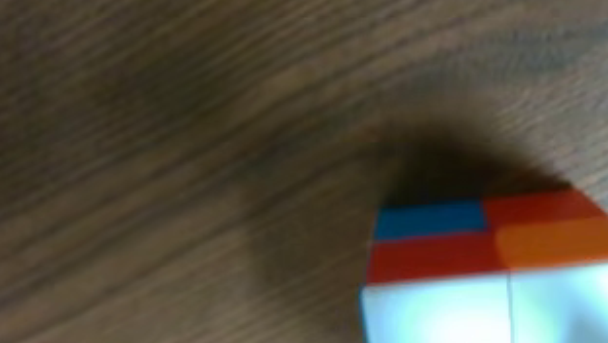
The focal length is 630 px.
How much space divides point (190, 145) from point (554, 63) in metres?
0.086

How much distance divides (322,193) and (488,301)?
0.201 ft

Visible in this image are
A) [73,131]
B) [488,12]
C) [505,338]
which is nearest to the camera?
[505,338]

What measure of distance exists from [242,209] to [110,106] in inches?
1.48

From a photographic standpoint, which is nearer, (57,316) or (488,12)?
(488,12)

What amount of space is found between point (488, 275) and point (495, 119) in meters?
0.054

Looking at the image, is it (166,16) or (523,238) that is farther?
(166,16)

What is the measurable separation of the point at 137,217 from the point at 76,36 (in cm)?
4.3

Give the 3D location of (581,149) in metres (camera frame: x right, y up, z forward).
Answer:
(0.065, 0.006, 0.141)

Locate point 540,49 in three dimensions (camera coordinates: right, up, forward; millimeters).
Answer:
(53, 28, 139)

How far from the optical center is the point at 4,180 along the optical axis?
0.542ft

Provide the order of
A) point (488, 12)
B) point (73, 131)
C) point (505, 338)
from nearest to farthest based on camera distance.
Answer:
1. point (505, 338)
2. point (488, 12)
3. point (73, 131)

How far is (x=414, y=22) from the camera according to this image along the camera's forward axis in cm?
14.2

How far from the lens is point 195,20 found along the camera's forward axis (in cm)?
15.0

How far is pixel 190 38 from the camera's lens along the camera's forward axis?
151mm

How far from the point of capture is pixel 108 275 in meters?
0.166

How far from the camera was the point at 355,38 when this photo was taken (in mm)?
145

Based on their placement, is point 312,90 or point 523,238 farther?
point 312,90

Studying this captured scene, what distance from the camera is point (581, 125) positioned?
0.140 m

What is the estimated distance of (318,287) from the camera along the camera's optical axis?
15.8 centimetres

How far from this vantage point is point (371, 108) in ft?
0.484

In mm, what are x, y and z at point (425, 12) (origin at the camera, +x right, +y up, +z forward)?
(27, 35, 141)
